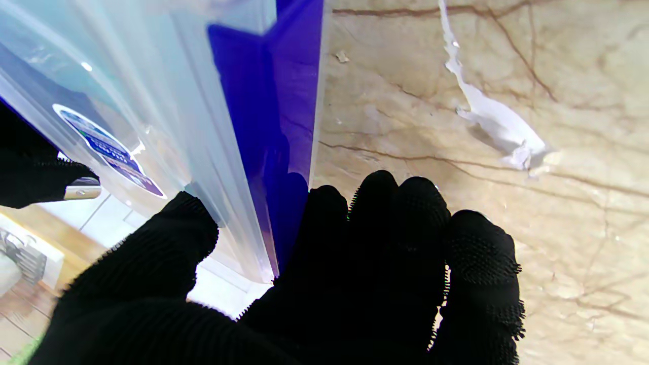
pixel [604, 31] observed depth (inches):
2.7
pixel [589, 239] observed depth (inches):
4.7
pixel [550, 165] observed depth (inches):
4.1
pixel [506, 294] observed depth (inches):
3.6
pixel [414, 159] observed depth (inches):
5.3
